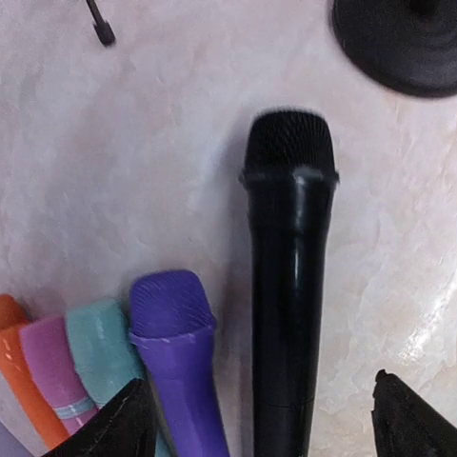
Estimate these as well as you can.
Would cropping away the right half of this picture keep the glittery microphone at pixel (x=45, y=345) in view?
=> yes
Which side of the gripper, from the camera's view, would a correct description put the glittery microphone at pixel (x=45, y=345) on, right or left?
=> left
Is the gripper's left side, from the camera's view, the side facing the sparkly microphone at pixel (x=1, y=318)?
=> yes
